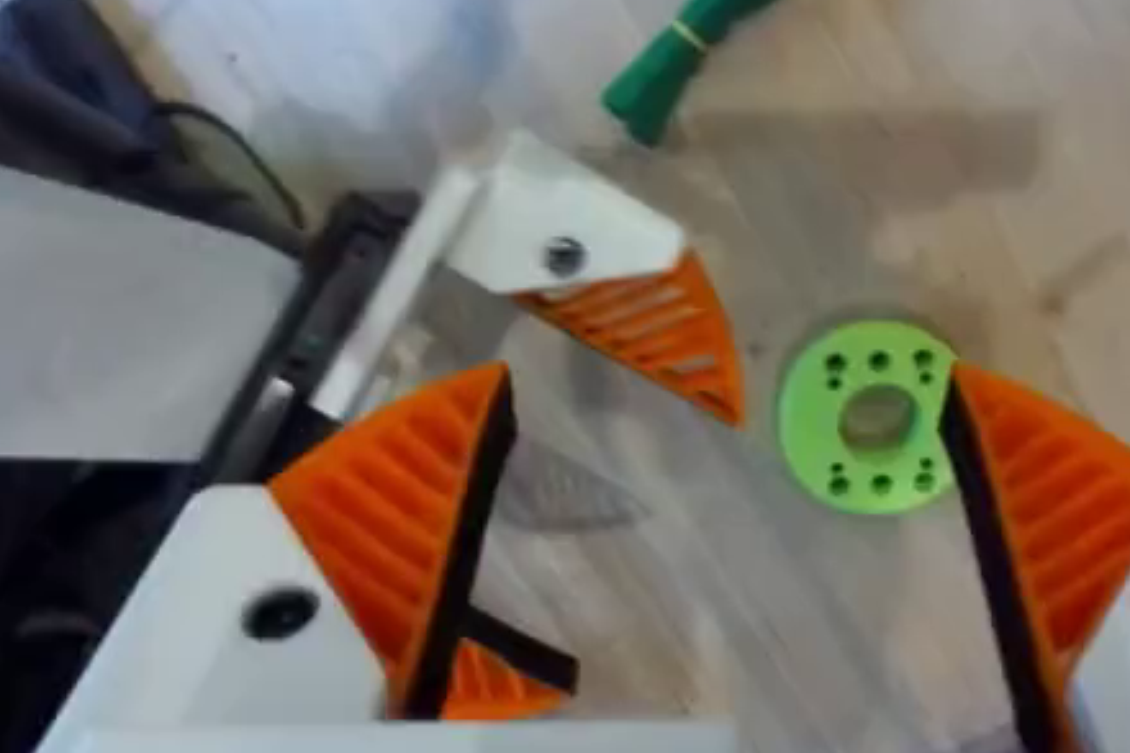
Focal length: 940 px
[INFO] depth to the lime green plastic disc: 0.439 meters
